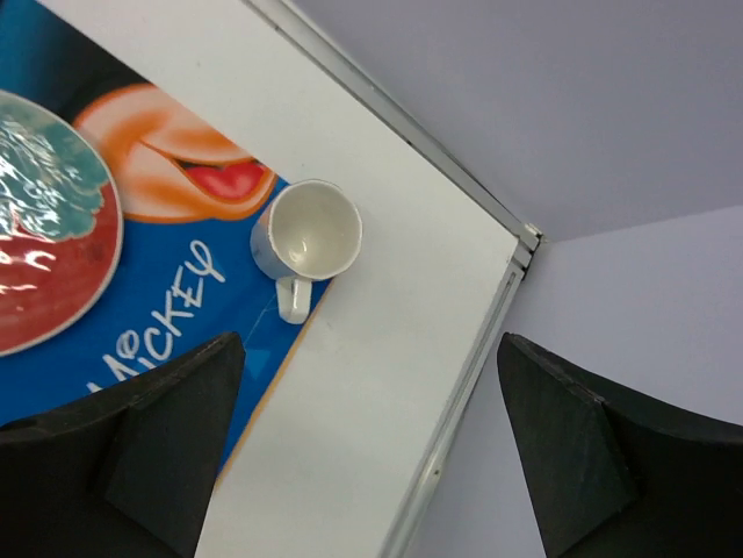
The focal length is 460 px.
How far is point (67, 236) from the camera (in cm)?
38.3
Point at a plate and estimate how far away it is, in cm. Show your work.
Pixel: (60, 208)
Opposite edges: (61, 120), (61, 330)
Apparent span = 330 - 120 = 210 px
Actual span ≈ 17.5 cm
Depth = focal length · actual span / apparent span = 460 · 17.5 / 210 = 38.3 cm
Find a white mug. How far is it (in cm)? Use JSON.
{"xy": [305, 237], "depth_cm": 46.0}
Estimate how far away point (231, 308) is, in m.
0.447
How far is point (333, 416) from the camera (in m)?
0.486
